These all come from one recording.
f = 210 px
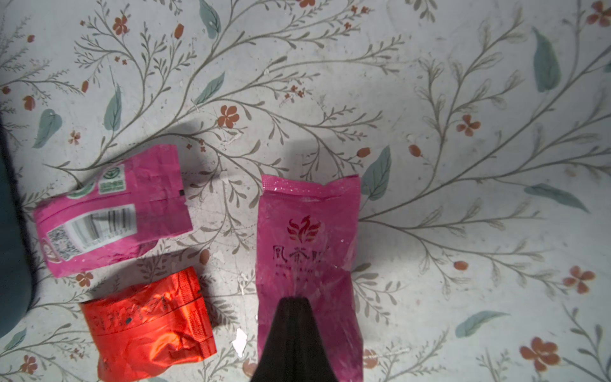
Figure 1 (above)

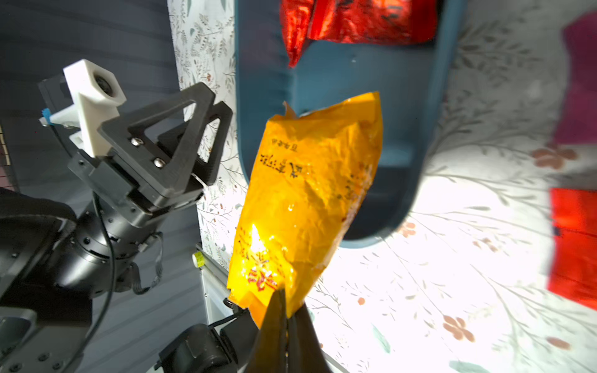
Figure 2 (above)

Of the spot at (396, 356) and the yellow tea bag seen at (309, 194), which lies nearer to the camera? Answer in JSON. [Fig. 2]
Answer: {"answer": "yellow tea bag seen at (309, 194)"}
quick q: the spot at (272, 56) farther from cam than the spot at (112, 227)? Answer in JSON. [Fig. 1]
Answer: {"answer": true}
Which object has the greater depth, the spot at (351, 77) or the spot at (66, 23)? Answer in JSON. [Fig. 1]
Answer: {"answer": "spot at (66, 23)"}
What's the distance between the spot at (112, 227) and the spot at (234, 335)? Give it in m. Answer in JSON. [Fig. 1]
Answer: {"answer_m": 0.105}
